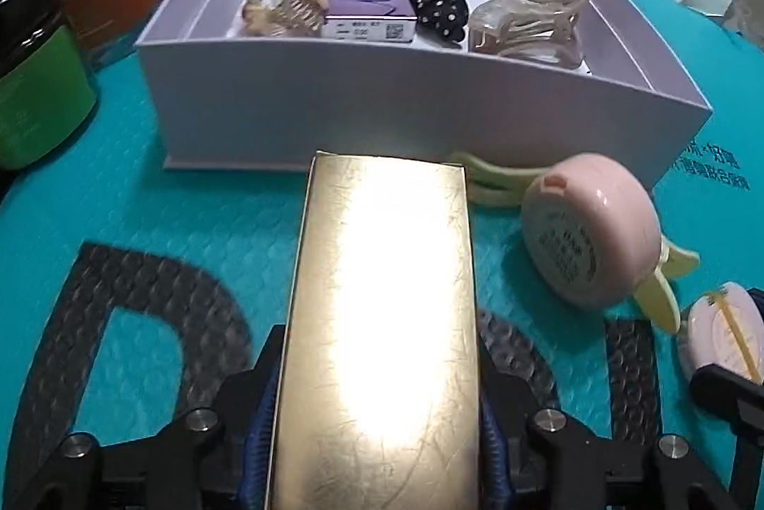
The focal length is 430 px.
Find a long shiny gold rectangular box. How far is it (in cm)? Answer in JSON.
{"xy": [374, 446], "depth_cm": 8.2}
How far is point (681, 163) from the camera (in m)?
0.198
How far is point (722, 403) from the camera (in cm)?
10.6
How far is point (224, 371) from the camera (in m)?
0.122
